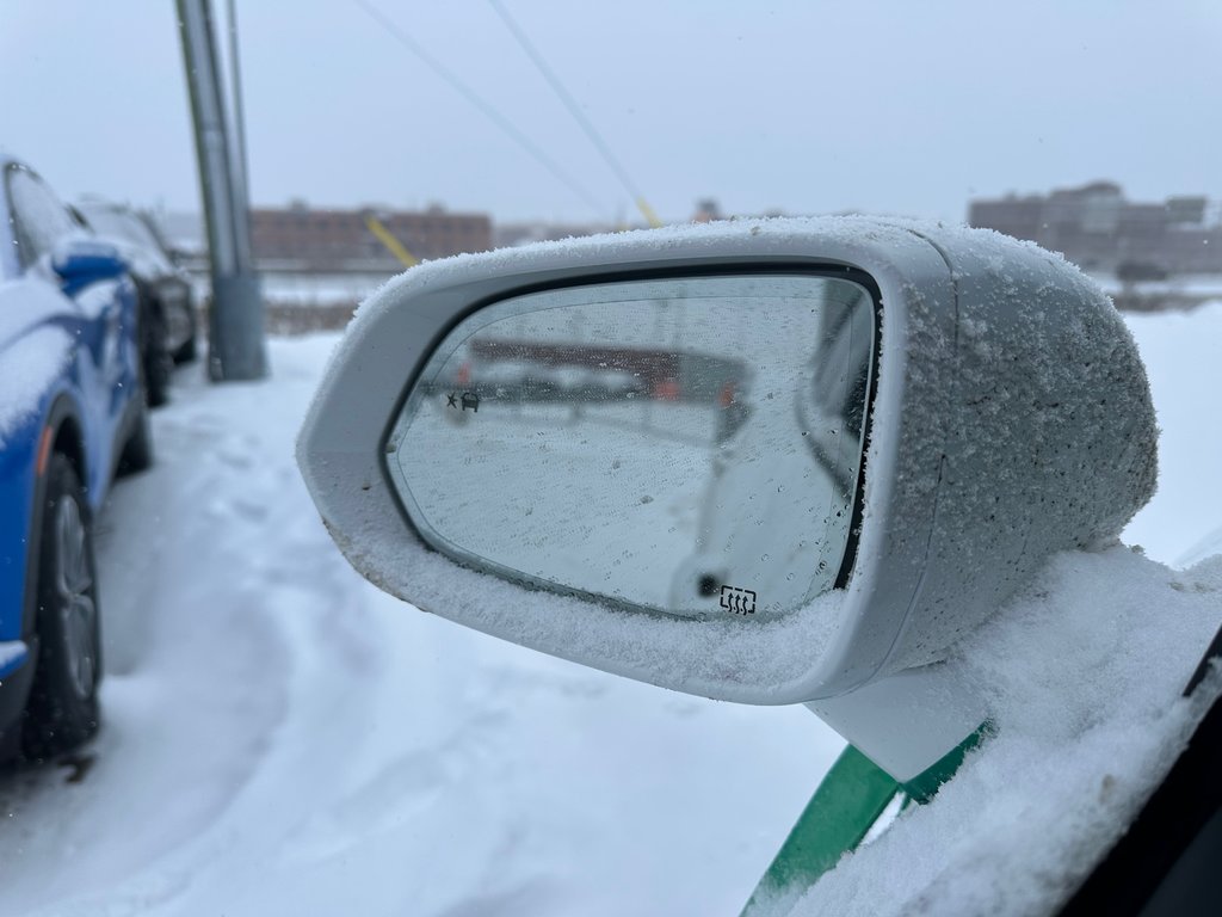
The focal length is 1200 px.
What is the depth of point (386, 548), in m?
0.447
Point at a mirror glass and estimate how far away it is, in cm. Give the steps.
Pixel: (647, 441)
Edges: (387, 459), (863, 418)
Apparent span = sqrt((863 - 387)**2 + (459 - 418)**2) = 478 px
Actual span ~ 15.9 cm
Depth = focal length * actual span / apparent span = 1200 * 15.9 / 478 = 39.9 cm
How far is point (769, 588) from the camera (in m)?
0.363
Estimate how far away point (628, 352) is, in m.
0.407
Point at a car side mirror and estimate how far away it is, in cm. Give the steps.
Pixel: (739, 456)
Edges: (298, 450), (1154, 456)
Apparent span = sqrt((1154 - 298)**2 + (456 - 450)**2) = 856 px
Actual span ~ 26.2 cm
Depth = focal length * actual span / apparent span = 1200 * 26.2 / 856 = 36.7 cm
